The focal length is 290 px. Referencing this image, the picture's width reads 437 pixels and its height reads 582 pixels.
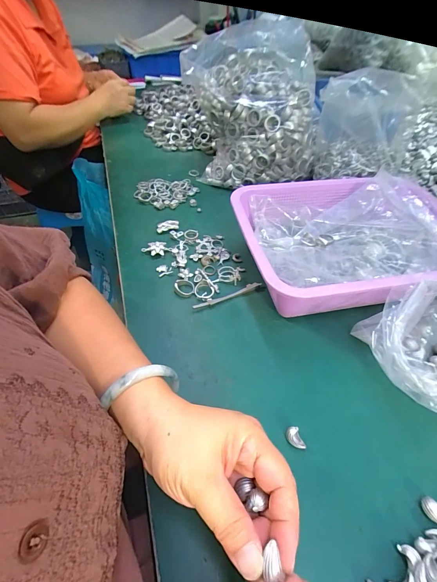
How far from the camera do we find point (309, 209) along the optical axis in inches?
18.03

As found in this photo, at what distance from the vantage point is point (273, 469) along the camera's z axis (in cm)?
17.5

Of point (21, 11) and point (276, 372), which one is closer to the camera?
point (276, 372)

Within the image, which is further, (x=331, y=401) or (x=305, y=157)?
(x=305, y=157)

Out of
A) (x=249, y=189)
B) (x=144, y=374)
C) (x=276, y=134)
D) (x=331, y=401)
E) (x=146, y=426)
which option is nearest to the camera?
(x=146, y=426)

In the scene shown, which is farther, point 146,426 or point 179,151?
point 179,151

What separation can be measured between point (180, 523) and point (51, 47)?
97.1 centimetres

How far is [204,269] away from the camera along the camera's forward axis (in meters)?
0.422

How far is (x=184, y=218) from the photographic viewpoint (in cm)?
50.5

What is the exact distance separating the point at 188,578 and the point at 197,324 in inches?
8.77

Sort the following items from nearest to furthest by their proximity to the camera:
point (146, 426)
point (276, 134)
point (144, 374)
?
point (146, 426)
point (144, 374)
point (276, 134)

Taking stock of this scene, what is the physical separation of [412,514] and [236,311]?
9.85 inches

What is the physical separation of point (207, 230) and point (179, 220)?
57mm

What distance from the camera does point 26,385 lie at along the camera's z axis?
156 mm

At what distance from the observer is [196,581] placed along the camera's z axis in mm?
210

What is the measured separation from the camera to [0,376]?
148 mm

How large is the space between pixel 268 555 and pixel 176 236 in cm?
39.9

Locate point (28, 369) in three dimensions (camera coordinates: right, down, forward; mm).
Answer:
(-108, 45, 164)

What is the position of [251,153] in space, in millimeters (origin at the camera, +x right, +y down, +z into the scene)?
(60, -248, 517)

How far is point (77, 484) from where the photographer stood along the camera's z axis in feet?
0.495

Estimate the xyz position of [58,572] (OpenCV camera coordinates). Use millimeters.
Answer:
(-71, 126, 128)

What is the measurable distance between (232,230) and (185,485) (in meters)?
0.380

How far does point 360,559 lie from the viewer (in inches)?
8.52
